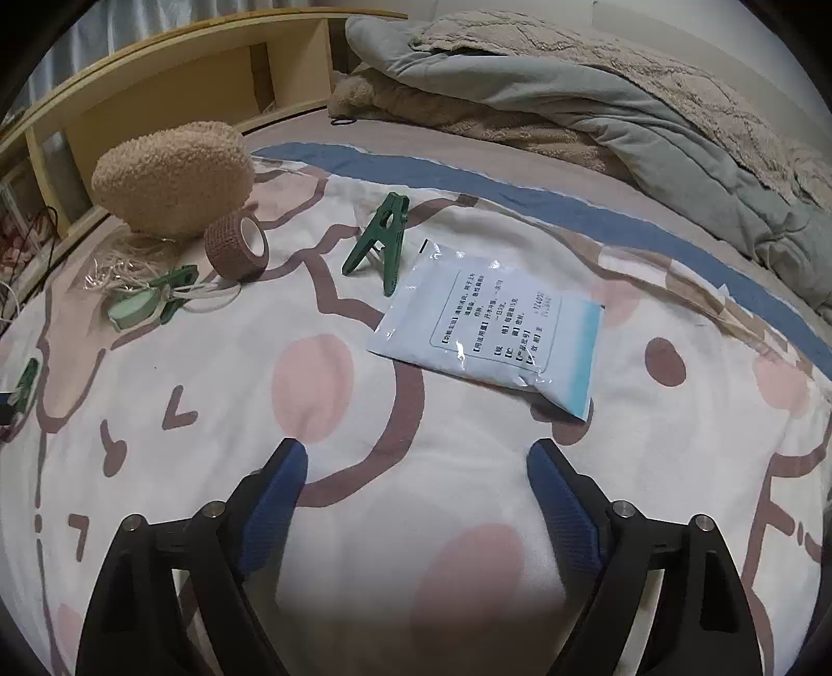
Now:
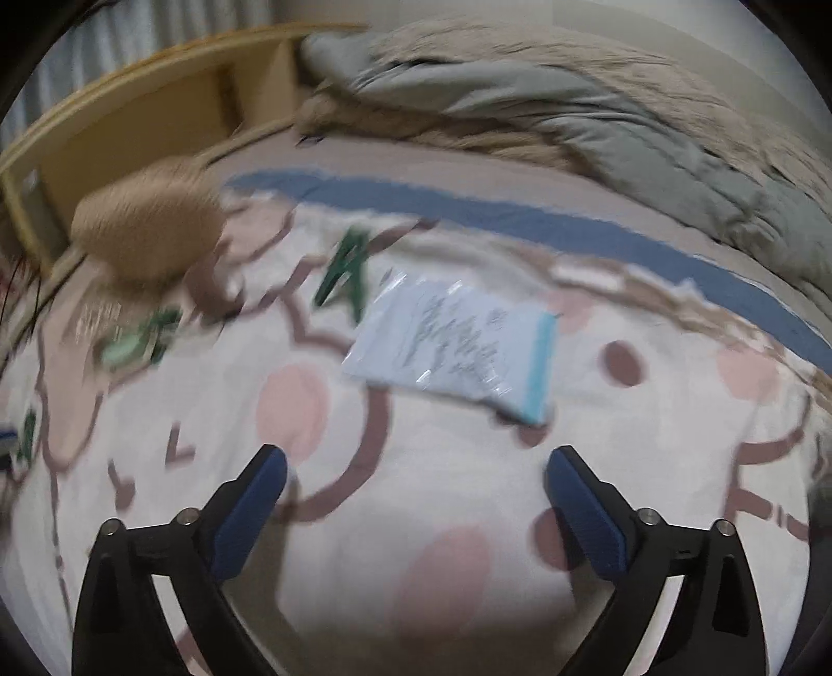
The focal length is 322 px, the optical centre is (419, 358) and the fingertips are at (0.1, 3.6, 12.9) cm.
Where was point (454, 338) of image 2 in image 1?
[494, 320]
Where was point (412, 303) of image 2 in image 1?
[448, 280]
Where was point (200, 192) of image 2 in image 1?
[230, 149]
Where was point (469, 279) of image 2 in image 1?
[512, 259]
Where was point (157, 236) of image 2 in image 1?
[181, 190]
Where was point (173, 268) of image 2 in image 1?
[195, 226]
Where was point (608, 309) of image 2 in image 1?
[652, 304]
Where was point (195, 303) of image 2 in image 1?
[212, 265]
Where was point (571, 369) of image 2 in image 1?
[613, 363]
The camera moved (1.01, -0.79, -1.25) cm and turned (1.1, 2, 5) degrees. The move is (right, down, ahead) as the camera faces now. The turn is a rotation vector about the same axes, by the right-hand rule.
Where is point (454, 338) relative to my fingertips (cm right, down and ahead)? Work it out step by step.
In image 1: (494, 320)
Lens distortion: small
Corrected for the turn = (494, 320) rotated by (-1.1, -2, -5) degrees = (479, 321)
Disparity in x = 479 − 454 = 25 px
Pixels from centre = 479 − 419 = 60 px
Depth = (focal length × move right − pixels from centre × move ahead) ÷ disparity = (322 × 1.01 − 60 × (-1.25)) ÷ 25 = (325.22 − (-75)) ÷ 25 = 400.22 ÷ 25 = 16.0 cm
Right of the camera = (x − centre x) × depth ÷ focal length = (454 − 419) × 16.0 ÷ 322 = 1.7 cm
Down from the camera = (y − centre y) × depth ÷ focal length = (338 − 358) × 16.0 ÷ 322 = -1.0 cm
Offset = (right, down, depth) − fingertips = (1.7, -1.0, 16.0) − (0.1, 3.6, 12.9) = (1.6, -4.6, 3.1) cm
Would the fingertips close on that exact spot? no
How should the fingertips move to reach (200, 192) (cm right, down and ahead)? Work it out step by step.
In image 1: (230, 149)
Lens distortion: too large to triangulate
Estimated depth ≈ 17.5 cm
Right of the camera ≈ -16.4 cm
Down from the camera ≈ -12.5 cm
Offset = (right, down, depth) − fingertips = (-16.4, -12.5, 17.5) − (0.1, 3.6, 12.9) = (-16.5, -16.1, 4.6) cm
Would the fingertips close on that exact spot? no
